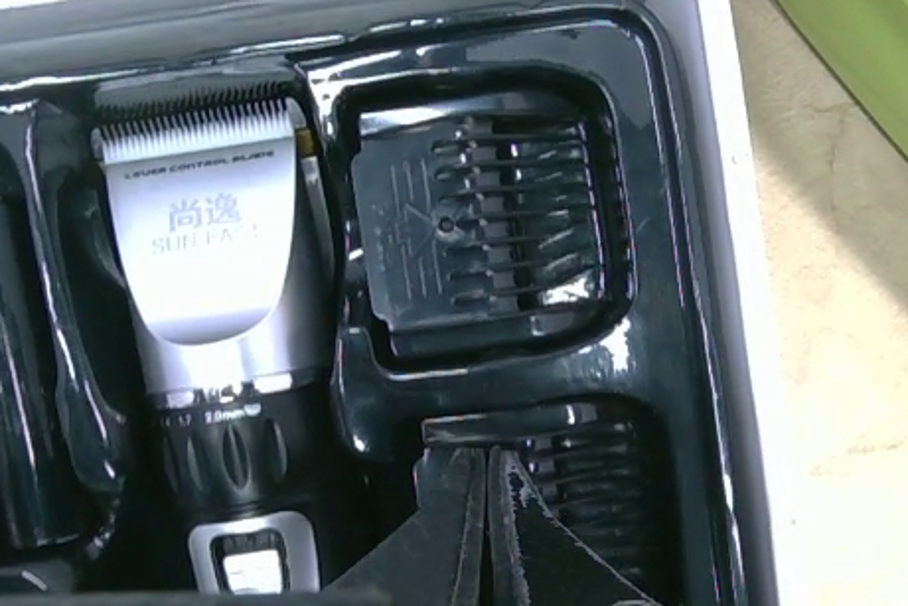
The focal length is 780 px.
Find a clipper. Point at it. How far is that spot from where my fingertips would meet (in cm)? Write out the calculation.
Where the fingertips would meet: pixel (488, 467), depth ≈ 14.9 cm
Clipper: pixel (218, 224), depth ≈ 14.9 cm
Ahead = object depth − fingertip depth = 14.9 − 14.9 = 0.0 cm
Right of the fingertips ≈ -5.2 cm
Down from the fingertips ≈ -4.7 cm
Straight-line distance = √(ahead² + right² + down²) = √(0.0² + (-5.2)² + (-4.7)²) = 7.0 cm
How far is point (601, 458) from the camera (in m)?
0.150
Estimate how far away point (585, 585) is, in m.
0.083
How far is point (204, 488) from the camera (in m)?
0.147
